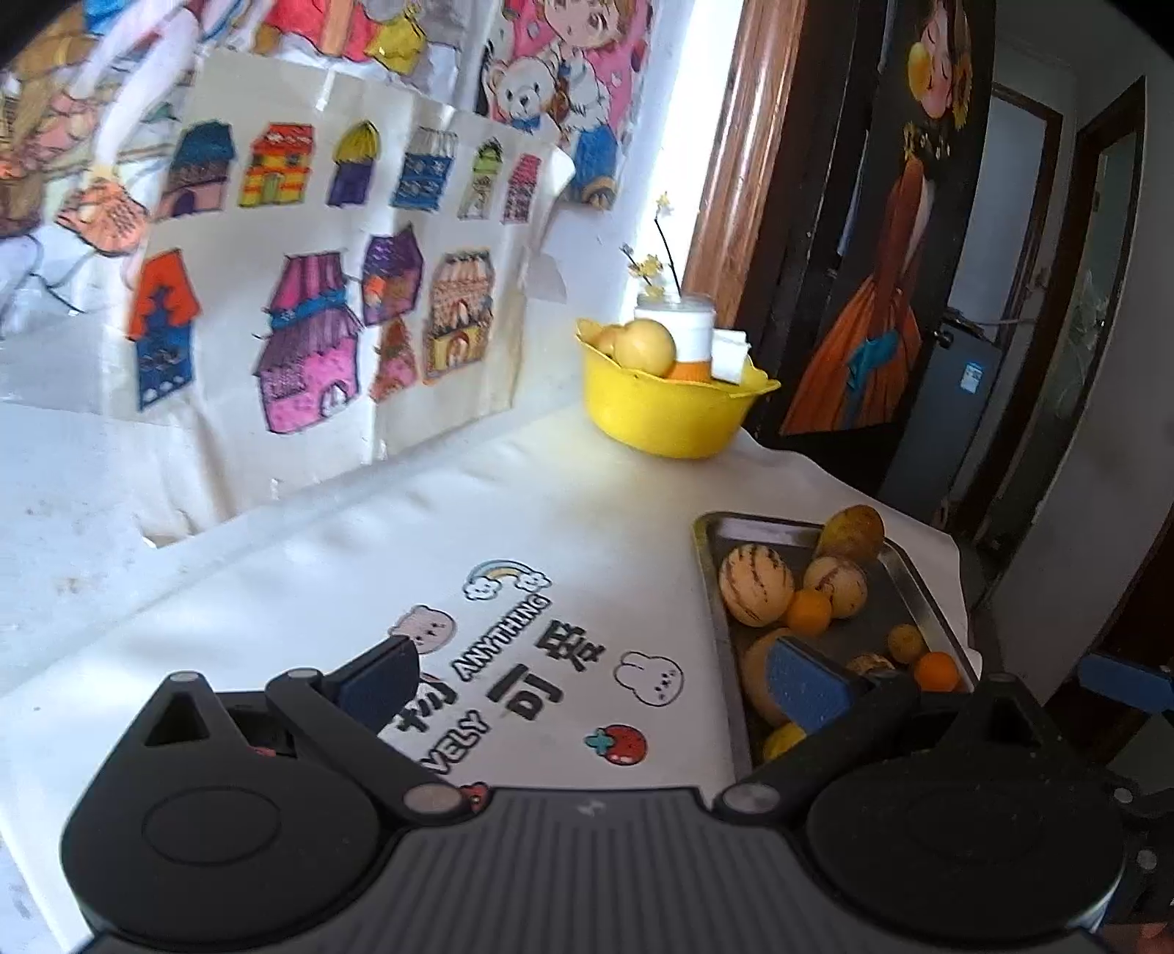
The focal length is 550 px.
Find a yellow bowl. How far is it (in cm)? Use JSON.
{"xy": [654, 415], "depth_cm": 50.4}
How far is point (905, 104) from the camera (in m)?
0.69
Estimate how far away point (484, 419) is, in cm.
50.0
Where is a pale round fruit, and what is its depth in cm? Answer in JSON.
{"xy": [756, 584], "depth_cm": 33.7}
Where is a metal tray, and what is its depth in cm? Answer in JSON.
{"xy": [899, 594], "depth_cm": 40.9}
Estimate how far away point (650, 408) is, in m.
0.50
